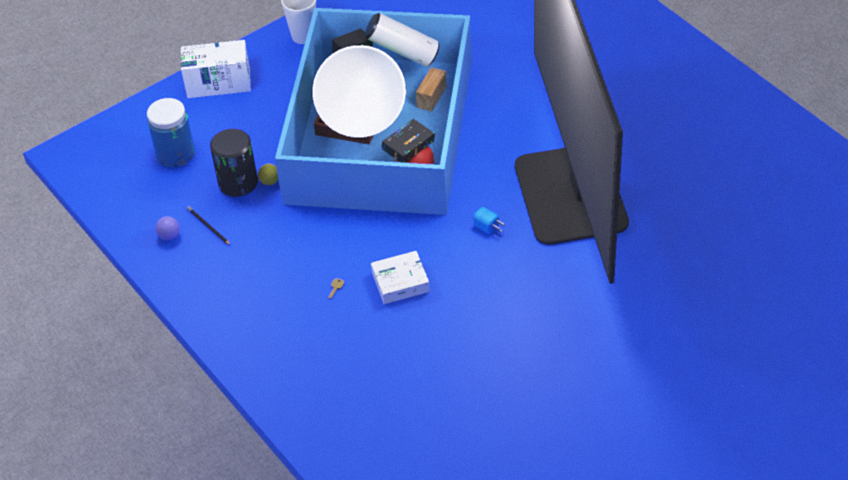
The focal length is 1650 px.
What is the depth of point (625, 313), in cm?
278.8
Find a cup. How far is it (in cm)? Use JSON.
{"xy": [299, 17], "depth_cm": 320.8}
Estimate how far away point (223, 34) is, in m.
4.67
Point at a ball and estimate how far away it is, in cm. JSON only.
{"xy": [268, 174], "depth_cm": 299.5}
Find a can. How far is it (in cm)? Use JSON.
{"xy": [234, 162], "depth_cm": 293.7}
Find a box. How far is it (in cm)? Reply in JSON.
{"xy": [215, 69], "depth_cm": 313.8}
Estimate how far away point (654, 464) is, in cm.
258.9
